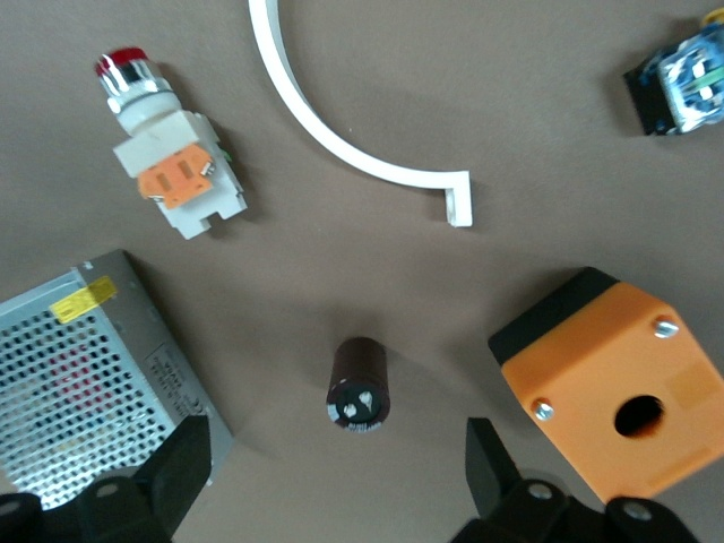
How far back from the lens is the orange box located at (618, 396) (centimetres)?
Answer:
18cm.
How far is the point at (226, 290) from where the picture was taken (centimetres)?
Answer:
24cm.
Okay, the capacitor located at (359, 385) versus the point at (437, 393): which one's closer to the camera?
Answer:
The capacitor located at (359, 385).
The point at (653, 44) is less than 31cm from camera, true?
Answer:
Yes.
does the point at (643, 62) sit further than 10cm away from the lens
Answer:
Yes.
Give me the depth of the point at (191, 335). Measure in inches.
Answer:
10in.
